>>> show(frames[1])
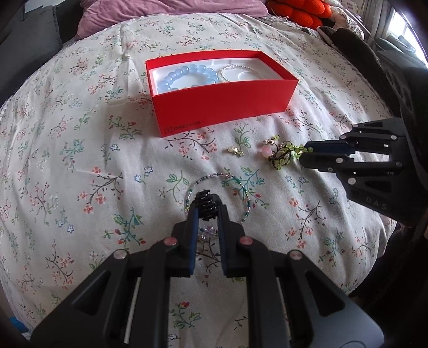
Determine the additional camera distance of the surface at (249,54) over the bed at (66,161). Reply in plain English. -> Taking the bed at (66,161) as the reference, the surface at (249,54) is farther away by 5.3 cm.
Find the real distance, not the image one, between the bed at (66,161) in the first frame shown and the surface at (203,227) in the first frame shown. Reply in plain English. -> The bed at (66,161) in the first frame shown and the surface at (203,227) in the first frame shown sit about 18.5 cm from each other.
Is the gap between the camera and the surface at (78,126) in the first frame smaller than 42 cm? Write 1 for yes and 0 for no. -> 1
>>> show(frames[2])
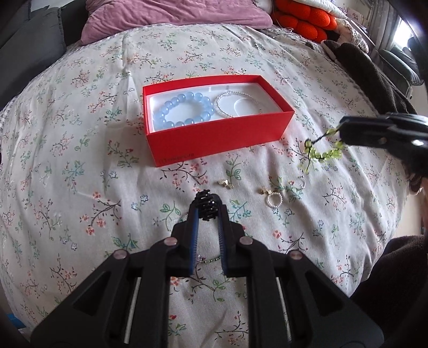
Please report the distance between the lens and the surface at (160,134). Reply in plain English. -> Relative to the camera, the surface at (160,134) sits at a depth of 14.9 cm.
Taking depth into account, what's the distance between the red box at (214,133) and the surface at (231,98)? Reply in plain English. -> The red box at (214,133) and the surface at (231,98) sit about 7.7 cm from each other.
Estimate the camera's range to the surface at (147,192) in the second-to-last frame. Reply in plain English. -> The camera sees the surface at (147,192) in the second-to-last frame at a depth of 14.8 cm.
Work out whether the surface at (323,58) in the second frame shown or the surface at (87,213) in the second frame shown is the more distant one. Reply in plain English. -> Seen from the camera, of the surface at (323,58) in the second frame shown and the surface at (87,213) in the second frame shown the further one is the surface at (323,58) in the second frame shown.
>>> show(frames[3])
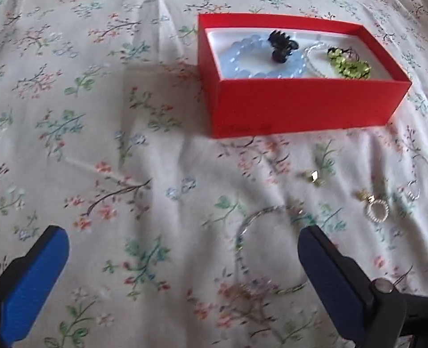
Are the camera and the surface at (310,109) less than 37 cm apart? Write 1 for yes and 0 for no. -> 1
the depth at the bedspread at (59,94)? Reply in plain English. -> Looking through the camera, the bedspread at (59,94) is about 20.8 cm away.
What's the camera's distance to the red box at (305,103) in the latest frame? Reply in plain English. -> The red box at (305,103) in the latest frame lies at roughly 18.8 cm from the camera.
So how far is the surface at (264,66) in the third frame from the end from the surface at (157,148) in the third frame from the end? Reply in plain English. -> Straight-line distance, the surface at (264,66) in the third frame from the end to the surface at (157,148) in the third frame from the end: 19.6 cm.
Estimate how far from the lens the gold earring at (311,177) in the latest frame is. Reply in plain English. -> Relative to the camera, the gold earring at (311,177) in the latest frame sits at a depth of 20.0 cm.
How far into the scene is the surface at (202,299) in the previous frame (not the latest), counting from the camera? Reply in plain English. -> The surface at (202,299) in the previous frame (not the latest) has a depth from the camera of 12.4 cm.
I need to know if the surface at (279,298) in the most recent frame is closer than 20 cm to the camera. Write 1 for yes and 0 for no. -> 1
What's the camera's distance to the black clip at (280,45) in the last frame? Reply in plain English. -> In camera coordinates, the black clip at (280,45) in the last frame has a depth of 19.3 cm.
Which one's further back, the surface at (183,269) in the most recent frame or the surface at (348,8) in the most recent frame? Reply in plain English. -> When the surface at (183,269) in the most recent frame and the surface at (348,8) in the most recent frame are compared by camera distance, the farther is the surface at (348,8) in the most recent frame.
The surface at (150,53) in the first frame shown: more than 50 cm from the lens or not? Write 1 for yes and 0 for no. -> 0
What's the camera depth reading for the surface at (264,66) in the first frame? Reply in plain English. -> Judging by eye, the surface at (264,66) in the first frame is 20.4 cm from the camera.
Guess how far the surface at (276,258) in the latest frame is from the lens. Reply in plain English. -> The surface at (276,258) in the latest frame sits 16.9 cm from the camera.
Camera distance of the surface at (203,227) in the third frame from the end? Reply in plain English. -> Seen from the camera, the surface at (203,227) in the third frame from the end lies at a depth of 13.8 cm.
